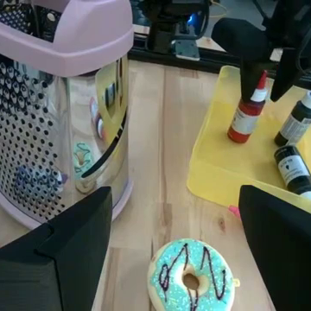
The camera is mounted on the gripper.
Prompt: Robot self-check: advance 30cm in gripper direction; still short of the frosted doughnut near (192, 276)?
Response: no

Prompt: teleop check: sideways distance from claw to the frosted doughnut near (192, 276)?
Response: 2.6cm to the right

